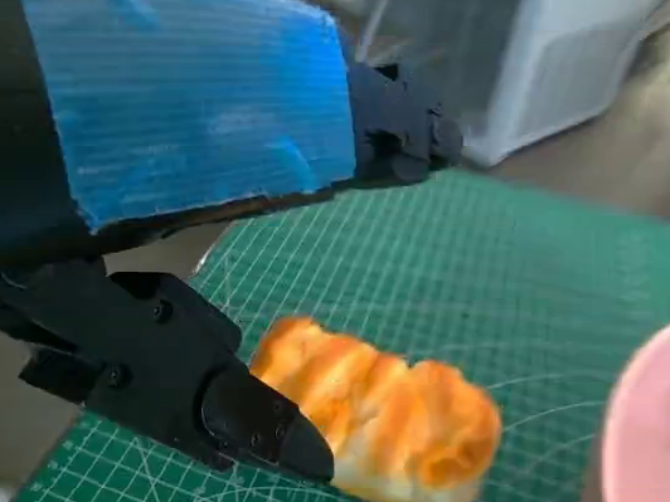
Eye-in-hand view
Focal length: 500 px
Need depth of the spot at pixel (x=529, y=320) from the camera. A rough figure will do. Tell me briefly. Around 0.29 m.
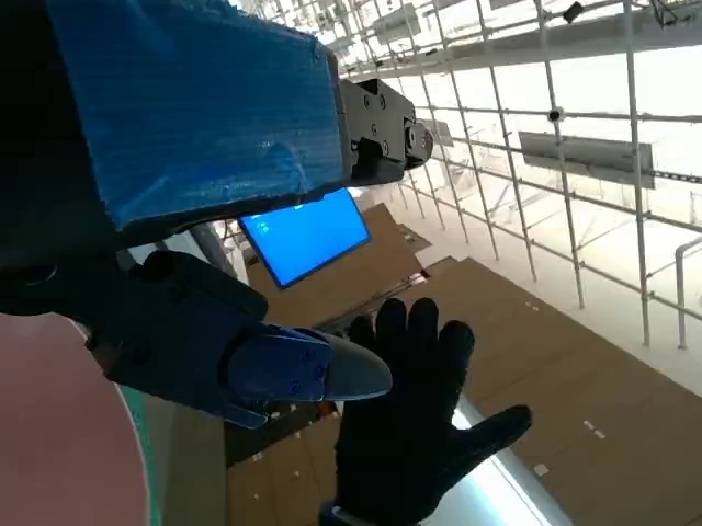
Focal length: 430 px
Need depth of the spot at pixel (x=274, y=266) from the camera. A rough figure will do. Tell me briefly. Around 1.34 m.
